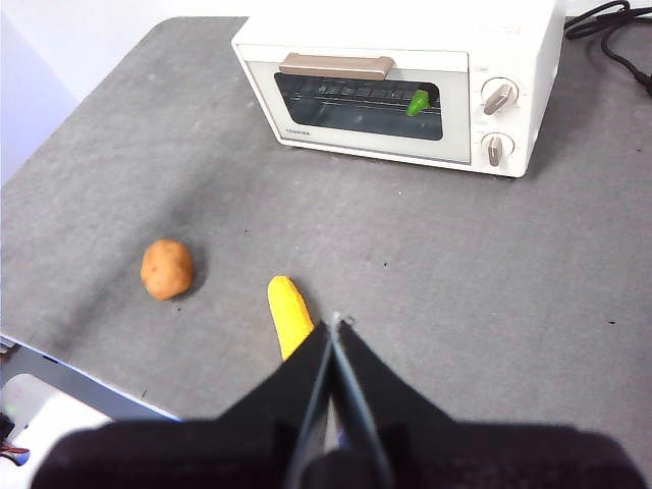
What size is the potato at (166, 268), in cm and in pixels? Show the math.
Physical size ≈ 7.8 cm
Edges: (153, 242), (178, 292)
Size in the image = √((178 - 153)² + (292 - 242)²) = 56 px
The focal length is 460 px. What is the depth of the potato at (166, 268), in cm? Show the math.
Distance = focal length × physical size / size in the image = 460 × 7.8 / 56 = 64.1 cm
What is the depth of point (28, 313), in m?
0.68
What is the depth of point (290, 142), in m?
0.70
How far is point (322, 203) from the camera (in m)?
0.65
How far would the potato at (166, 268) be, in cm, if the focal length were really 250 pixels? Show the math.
Distance = focal length × physical size / size in the image = 250 × 7.8 / 56 = 34.8 cm
